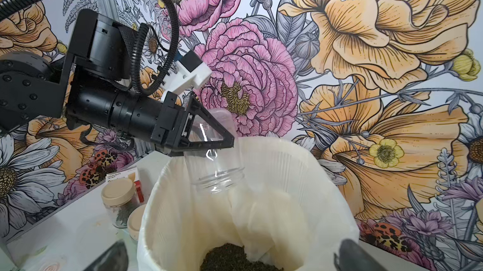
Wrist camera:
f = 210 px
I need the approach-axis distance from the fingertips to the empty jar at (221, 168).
Approximately 19 cm.

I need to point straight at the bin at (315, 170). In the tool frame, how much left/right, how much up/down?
The alignment correction needed for the bin at (315, 170) in the gripper's frame is 12 cm right and 11 cm down.

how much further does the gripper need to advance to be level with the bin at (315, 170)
Around 20 cm forward.

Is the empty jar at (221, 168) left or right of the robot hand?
Pretty sure it's left.

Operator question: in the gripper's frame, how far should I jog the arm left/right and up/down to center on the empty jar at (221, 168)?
Move the gripper 2 cm left and 10 cm down.

